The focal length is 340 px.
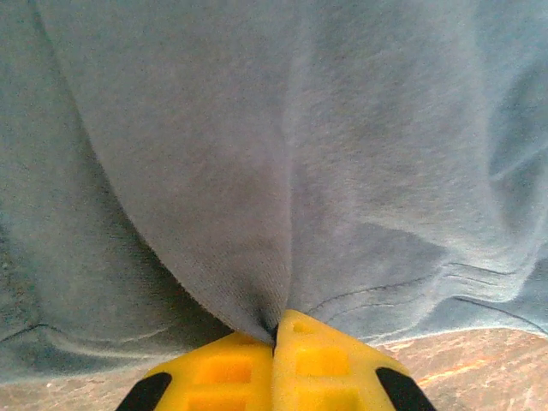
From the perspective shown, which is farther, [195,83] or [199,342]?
[199,342]

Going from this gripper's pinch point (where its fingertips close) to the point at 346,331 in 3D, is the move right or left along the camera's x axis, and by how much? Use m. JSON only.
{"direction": "right", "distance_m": 0.026}

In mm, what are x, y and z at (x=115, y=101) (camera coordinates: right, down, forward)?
(-33, -22, 72)

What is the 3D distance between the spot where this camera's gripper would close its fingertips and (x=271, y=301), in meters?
0.009

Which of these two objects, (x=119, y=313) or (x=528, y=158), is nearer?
(x=119, y=313)

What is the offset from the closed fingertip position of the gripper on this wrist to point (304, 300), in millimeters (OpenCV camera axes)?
(10, -5, 14)

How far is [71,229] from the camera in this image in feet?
0.26

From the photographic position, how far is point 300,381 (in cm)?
6.0

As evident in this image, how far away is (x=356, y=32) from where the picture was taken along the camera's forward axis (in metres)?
0.08

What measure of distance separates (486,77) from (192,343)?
0.390ft

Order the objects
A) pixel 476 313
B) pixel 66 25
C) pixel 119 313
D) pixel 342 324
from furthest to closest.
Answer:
pixel 476 313, pixel 342 324, pixel 119 313, pixel 66 25

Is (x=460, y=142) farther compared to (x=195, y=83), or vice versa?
(x=460, y=142)

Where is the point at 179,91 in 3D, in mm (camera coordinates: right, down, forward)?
(-20, -26, 74)

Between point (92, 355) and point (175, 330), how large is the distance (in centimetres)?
2.2

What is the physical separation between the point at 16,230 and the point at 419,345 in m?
0.15

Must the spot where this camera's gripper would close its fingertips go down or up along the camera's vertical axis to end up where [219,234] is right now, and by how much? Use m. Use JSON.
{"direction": "up", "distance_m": 0.028}

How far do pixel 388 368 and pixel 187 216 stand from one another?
0.181ft

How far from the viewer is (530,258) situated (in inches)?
5.40

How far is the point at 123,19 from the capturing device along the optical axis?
67mm

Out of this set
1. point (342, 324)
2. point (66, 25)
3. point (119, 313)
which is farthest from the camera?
point (342, 324)

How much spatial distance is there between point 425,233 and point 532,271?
0.07 metres

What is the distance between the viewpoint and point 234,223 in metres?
0.09

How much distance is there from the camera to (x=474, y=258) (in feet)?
0.41

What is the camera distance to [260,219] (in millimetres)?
88

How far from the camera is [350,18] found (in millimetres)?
82

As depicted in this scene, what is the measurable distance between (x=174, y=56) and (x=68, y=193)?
0.128 ft

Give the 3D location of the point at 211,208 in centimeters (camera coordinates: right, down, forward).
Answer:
(-1.4, 0.1, 8.4)
